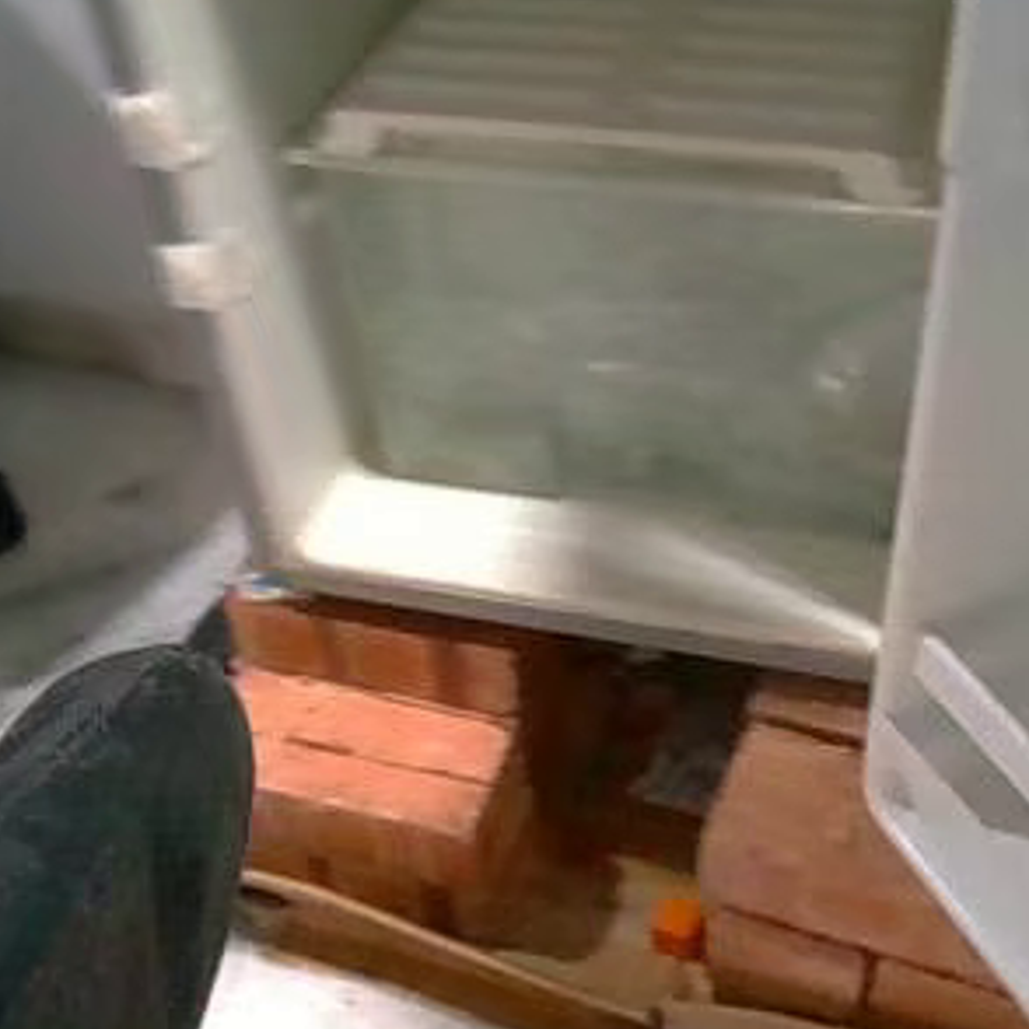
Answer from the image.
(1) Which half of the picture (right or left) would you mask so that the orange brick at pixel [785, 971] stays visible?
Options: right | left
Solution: left
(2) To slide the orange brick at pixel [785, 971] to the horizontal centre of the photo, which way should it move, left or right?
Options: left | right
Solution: left
